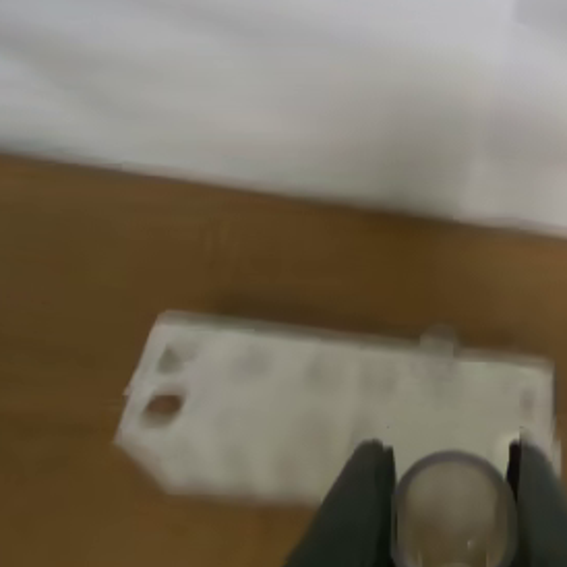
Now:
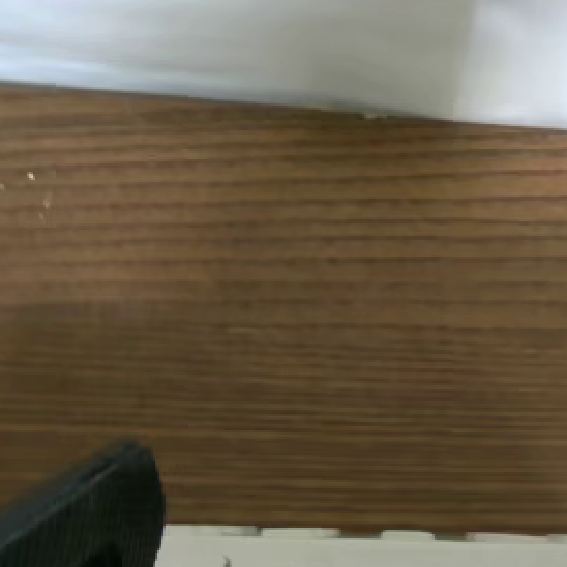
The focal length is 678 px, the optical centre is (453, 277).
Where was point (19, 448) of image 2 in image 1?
hidden
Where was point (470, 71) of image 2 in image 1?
[467, 192]
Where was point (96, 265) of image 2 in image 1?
[260, 280]
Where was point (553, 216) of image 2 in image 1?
[509, 273]
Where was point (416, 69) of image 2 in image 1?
[439, 190]
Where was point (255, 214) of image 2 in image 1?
[346, 260]
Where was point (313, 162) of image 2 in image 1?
[378, 236]
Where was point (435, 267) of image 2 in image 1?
[442, 295]
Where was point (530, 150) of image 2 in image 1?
[499, 237]
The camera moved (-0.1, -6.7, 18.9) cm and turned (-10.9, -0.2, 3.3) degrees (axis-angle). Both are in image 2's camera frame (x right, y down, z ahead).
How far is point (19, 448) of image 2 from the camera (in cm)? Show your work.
Match in image 1: hidden, so can't triangulate
Estimated depth ≈ 20.4 cm
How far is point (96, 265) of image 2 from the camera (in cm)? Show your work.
Match in image 1: (260, 280)
Lens distortion: small
Corrected for the turn = (260, 280) rotated by (10.9, 0.2, -3.3) degrees = (256, 161)
Disparity in x = 256 - 96 = 160 px
Pixels from centre = 256 - 453 = -197 px
Depth = (focal length × move right - pixels from centre × move ahead) / disparity = (678 × (-0.1) - (-197) × 18.9) / 160 = (-67.8 - (-3723.3)) / 160 = 3655.5 / 160 = 22.8 cm
